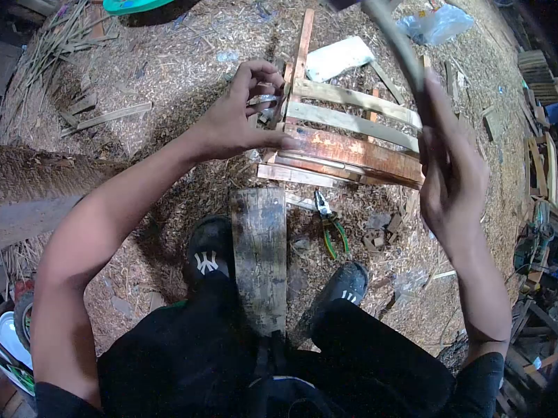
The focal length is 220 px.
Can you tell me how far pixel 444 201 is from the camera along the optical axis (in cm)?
14.2

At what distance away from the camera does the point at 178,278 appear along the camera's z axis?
513 mm

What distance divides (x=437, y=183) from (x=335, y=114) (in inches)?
5.85

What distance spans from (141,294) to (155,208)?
295 mm

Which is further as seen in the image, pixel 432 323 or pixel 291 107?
pixel 432 323

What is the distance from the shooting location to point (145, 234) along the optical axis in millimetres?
468

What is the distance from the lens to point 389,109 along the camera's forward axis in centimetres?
24.5

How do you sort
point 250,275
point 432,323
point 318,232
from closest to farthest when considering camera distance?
1. point 250,275
2. point 318,232
3. point 432,323

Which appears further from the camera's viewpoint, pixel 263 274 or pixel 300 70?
pixel 263 274

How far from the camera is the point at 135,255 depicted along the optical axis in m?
0.496

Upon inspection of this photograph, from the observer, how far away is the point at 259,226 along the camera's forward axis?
440 mm

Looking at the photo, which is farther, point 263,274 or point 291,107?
point 263,274

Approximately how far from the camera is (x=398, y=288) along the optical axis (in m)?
0.535

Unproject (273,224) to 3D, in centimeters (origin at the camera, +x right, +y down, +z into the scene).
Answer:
(-1.1, 3.2, 44.4)

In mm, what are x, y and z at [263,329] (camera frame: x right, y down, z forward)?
(-34, 304, 479)

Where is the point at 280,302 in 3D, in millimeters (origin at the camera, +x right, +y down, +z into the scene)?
(6, 222, 473)

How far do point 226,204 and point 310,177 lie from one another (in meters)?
0.204

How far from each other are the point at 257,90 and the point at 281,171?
225mm

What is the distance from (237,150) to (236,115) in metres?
0.040

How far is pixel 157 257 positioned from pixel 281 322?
0.364m

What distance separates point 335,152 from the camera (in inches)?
9.62

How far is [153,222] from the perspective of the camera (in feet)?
1.491

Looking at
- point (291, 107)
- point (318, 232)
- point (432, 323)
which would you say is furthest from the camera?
point (432, 323)
